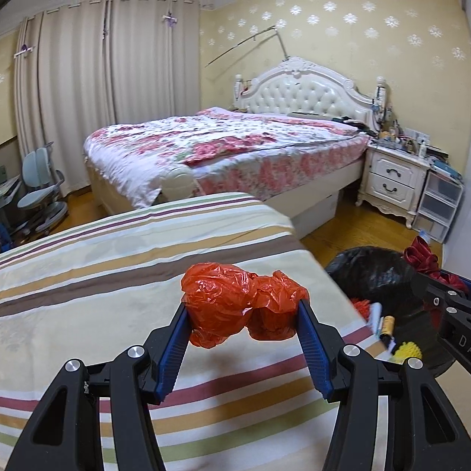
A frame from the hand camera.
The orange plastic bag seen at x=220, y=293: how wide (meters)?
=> 0.030 meters
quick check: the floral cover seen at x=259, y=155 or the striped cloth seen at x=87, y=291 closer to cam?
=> the striped cloth
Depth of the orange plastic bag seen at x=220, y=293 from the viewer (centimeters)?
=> 10.3 centimeters
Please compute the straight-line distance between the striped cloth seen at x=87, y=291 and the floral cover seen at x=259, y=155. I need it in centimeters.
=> 72.0 centimeters
